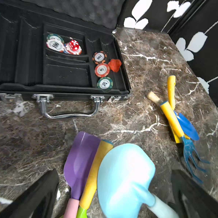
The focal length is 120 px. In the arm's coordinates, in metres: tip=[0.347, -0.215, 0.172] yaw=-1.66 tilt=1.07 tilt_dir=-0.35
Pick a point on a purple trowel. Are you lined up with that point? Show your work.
Purple trowel: pixel (80, 160)
Spot straight below the gripper: (99, 177)
Gap right in the image ~ -0.001 m
Gap up in the image ~ 0.028 m
Image right, in the arm's axes = (cos(yaw), sin(yaw)) = (cos(-1.66), sin(-1.66)) = (-0.089, -0.996)
Image up, in the arm's axes = (-sin(yaw), cos(yaw)) = (0.996, -0.089)
Move = gap right * image right + gap up * image up = -0.001 * (-0.089, -0.996) + 0.028 * (0.996, -0.089) = (0.028, -0.001) m
Goal = tip + move = (0.347, -0.215) + (0.028, -0.001) = (0.375, -0.216) m
Length of the move = sqrt(0.028**2 + (-0.001)**2) = 0.028 m
Lined up (within 0.02 m)? 0.028 >= 0.02, so no
